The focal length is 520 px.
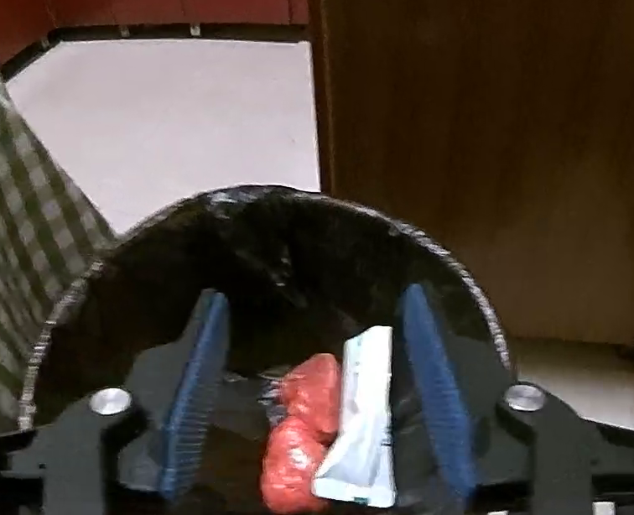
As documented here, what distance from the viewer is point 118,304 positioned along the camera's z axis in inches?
10.81

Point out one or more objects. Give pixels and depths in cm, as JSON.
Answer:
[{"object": "round black-lined trash bin", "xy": [74, 291], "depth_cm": 25.3}, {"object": "flat white printed wrapper", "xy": [365, 429], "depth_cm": 26.1}, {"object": "crumpled red plastic bag", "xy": [300, 442], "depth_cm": 27.2}]

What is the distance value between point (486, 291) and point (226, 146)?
817mm

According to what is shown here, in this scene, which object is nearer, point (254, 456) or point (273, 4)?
point (254, 456)

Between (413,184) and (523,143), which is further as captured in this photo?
(413,184)

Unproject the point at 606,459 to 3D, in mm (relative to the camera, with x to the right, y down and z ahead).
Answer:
(46, 35, 70)

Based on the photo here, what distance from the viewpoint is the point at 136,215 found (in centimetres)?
111.8

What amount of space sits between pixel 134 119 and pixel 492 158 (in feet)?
3.809

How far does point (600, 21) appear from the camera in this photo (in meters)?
0.385

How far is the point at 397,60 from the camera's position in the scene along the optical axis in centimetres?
47.6

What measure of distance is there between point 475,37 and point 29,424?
46.1 cm

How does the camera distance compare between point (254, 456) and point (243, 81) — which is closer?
point (254, 456)

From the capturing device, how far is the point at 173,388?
0.088 meters

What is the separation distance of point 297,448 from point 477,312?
0.121 m

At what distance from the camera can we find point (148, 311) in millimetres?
291

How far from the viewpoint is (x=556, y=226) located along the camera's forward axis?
22.71 inches

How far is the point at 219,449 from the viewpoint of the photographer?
29.1 cm

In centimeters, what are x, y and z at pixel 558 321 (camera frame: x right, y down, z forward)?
(35.5, 10.5, 70.5)
